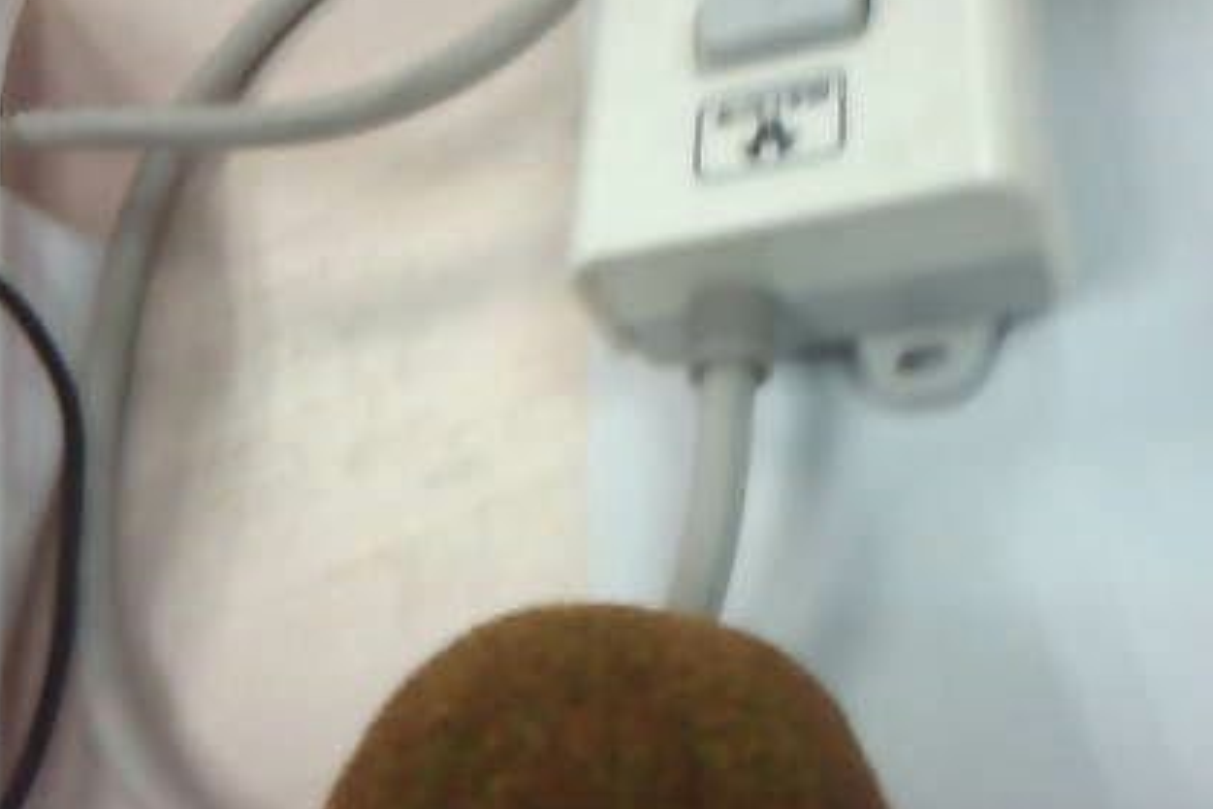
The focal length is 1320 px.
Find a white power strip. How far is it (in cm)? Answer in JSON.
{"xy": [813, 141], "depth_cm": 14.9}
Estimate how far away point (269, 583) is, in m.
0.195
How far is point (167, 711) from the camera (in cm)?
19.0
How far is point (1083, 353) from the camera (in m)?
0.163
